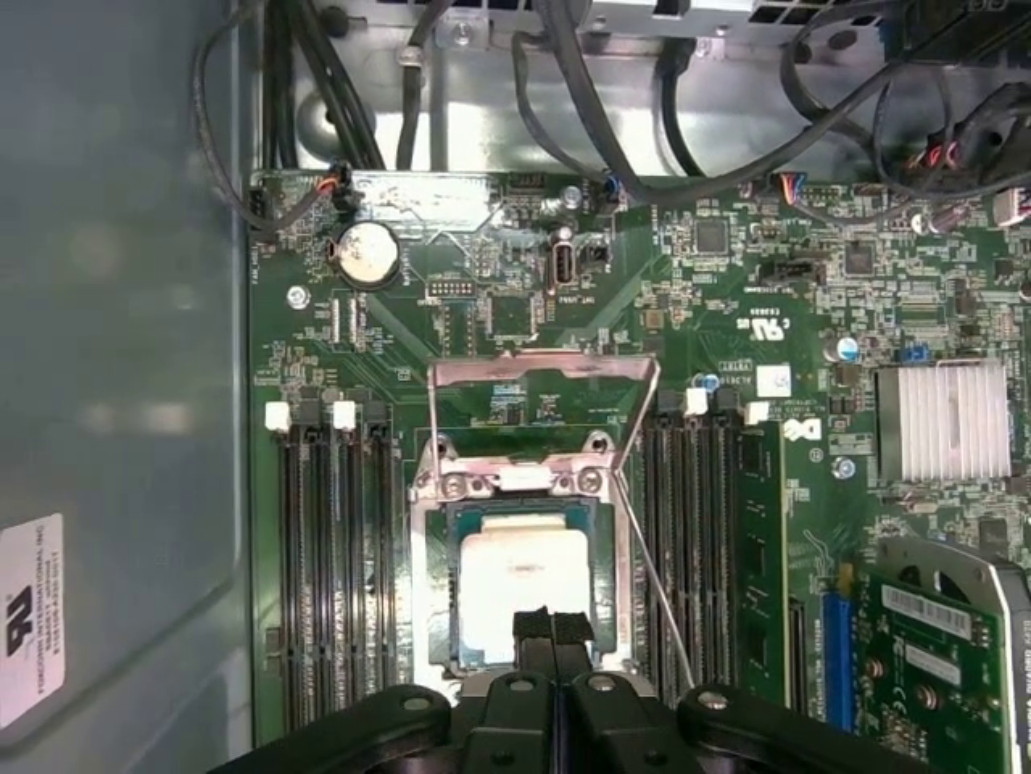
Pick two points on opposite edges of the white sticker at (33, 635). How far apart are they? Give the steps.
Physical size ≈ 3.0 cm
Endpoints: (33, 521), (33, 707)
Size in the image = 707 − 521 = 186 px
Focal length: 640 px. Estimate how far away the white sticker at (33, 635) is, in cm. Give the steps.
Depth = focal length × physical size / size in the image = 640 × 3.0 / 186 = 10.3 cm
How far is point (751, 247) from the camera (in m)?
0.24
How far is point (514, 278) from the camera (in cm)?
22.5
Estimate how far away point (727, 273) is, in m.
0.23
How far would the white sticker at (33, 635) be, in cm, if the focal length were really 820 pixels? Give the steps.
Depth = focal length × physical size / size in the image = 820 × 3.0 / 186 = 13.2 cm
